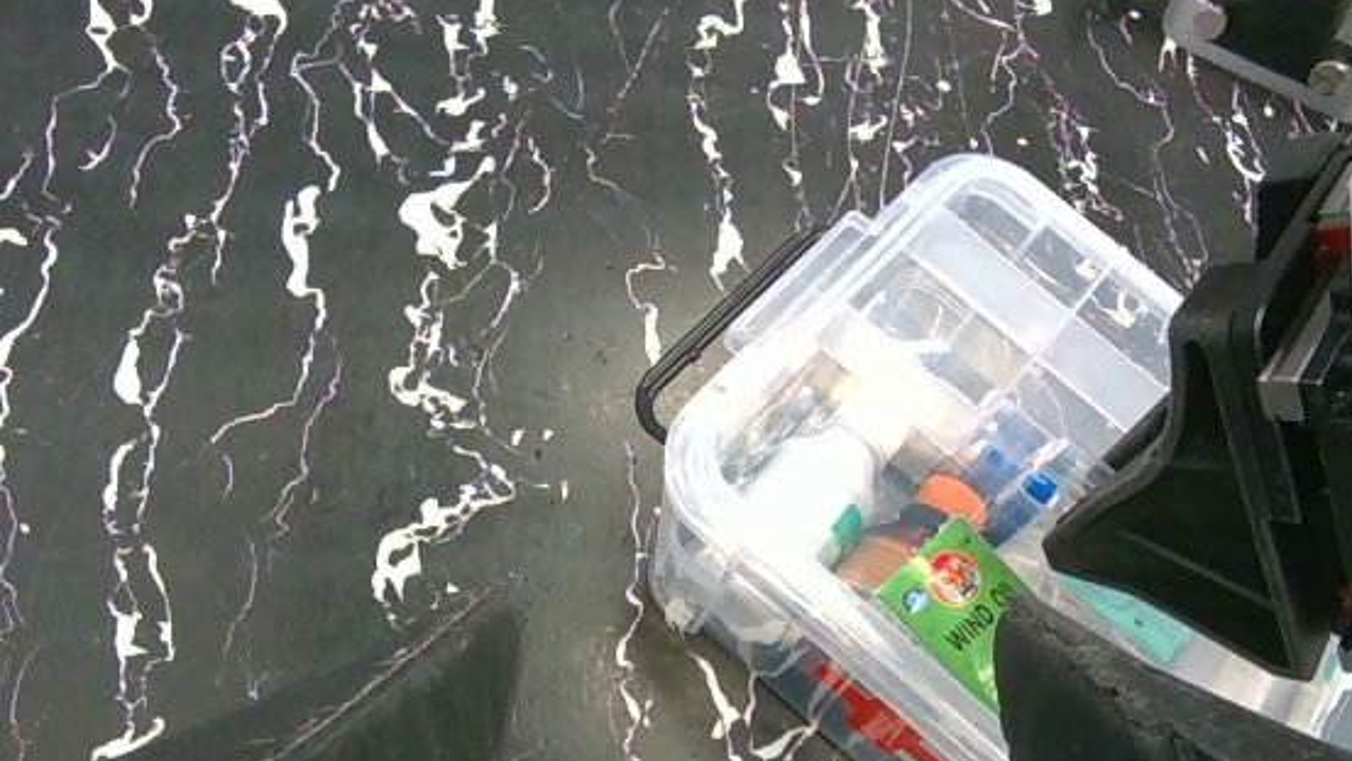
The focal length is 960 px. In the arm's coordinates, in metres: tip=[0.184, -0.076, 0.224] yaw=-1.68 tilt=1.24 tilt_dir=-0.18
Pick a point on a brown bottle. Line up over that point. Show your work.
Brown bottle: pixel (883, 551)
Where the gripper would land: (645, 752)
Offset right in the picture ≈ 0.056 m
Offset up in the picture ≈ 0.046 m
Picture right, in the arm's axes = (cos(yaw), sin(yaw)) = (cos(-1.68), sin(-1.68)) = (-0.109, -0.994)
Picture up, in the arm's axes = (-sin(yaw), cos(yaw)) = (0.994, -0.109)
Move = offset right × picture right + offset up × picture up = 0.056 × (-0.109, -0.994) + 0.046 × (0.994, -0.109) = (0.040, -0.061) m
Target = tip + move = (0.184, -0.076) + (0.040, -0.061) = (0.224, -0.137) m
Distance to move = √(0.040² + (-0.061)²) = 0.073 m
Lined up to begin with (within 0.02 m)? 0.073 ≥ 0.02, so no
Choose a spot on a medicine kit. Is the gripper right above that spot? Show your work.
Medicine kit: pixel (942, 363)
Where the gripper would land: (645, 752)
Offset right in the picture ≈ 0.083 m
Offset up in the picture ≈ 0.117 m
Picture right, in the arm's axes = (cos(yaw), sin(yaw)) = (cos(-1.68), sin(-1.68)) = (-0.109, -0.994)
Picture up, in the arm's axes = (-sin(yaw), cos(yaw)) = (0.994, -0.109)
Move = offset right × picture right + offset up × picture up = 0.083 × (-0.109, -0.994) + 0.117 × (0.994, -0.109) = (0.107, -0.095) m
Target = tip + move = (0.184, -0.076) + (0.107, -0.095) = (0.291, -0.171) m
Distance to move = √(0.107² + (-0.095)²) = 0.143 m
Lined up (within 0.02 m)? 0.143 ≥ 0.02, so no
